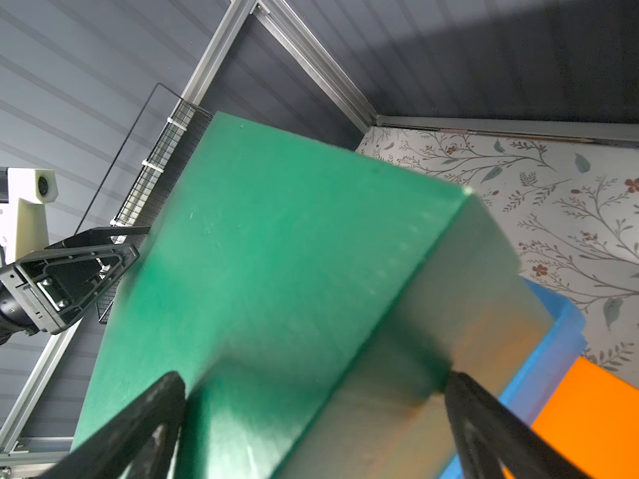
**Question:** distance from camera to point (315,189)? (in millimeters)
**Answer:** About 94 millimeters.

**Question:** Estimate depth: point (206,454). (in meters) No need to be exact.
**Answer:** About 0.08 meters.

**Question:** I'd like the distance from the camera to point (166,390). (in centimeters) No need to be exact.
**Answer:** About 8 centimeters.

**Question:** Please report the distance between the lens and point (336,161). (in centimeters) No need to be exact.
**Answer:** About 9 centimeters.

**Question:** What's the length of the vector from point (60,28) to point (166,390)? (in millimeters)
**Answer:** About 590 millimeters.

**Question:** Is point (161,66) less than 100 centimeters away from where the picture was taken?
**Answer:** Yes.

